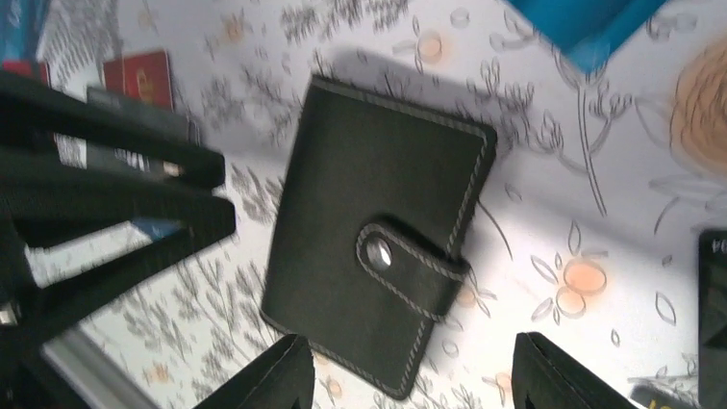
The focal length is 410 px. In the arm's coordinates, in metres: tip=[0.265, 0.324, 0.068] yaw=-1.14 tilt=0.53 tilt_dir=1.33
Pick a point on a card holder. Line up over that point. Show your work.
Card holder: at (391, 161)
Going straight down, the gripper lands at: (488, 284)
Offset right in the image ≈ -0.029 m
Offset up in the image ≈ 0.045 m
Image right, in the arm's axes = (cos(yaw), sin(yaw)) = (cos(-1.14), sin(-1.14)) = (0.418, -0.909)
Image up, in the arm's axes = (-sin(yaw), cos(yaw)) = (0.909, 0.418)
Move = offset right × image right + offset up × image up = -0.029 × (0.418, -0.909) + 0.045 × (0.909, 0.418) = (0.029, 0.045) m
New position = tip + move = (0.265, 0.324) + (0.029, 0.045) = (0.294, 0.369) m
Length of the move = √(0.029² + 0.045²) = 0.054 m
Lined up before moving (within 0.02 m)? 0.054 ≥ 0.02, so no
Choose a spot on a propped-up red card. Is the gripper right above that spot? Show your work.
Propped-up red card: at (137, 74)
Going straight down, the gripper lands at: (488, 284)
Offset right in the image ≈ -0.186 m
Offset up in the image ≈ 0.091 m
Image right, in the arm's axes = (cos(yaw), sin(yaw)) = (cos(-1.14), sin(-1.14)) = (0.418, -0.909)
Image up, in the arm's axes = (-sin(yaw), cos(yaw)) = (0.909, 0.418)
Move = offset right × image right + offset up × image up = -0.186 × (0.418, -0.909) + 0.091 × (0.909, 0.418) = (0.005, 0.207) m
New position = tip + move = (0.265, 0.324) + (0.005, 0.207) = (0.270, 0.531) m
Length of the move = √(0.005² + 0.207²) = 0.207 m
Lined up (within 0.02 m)? 0.207 ≥ 0.02, so no
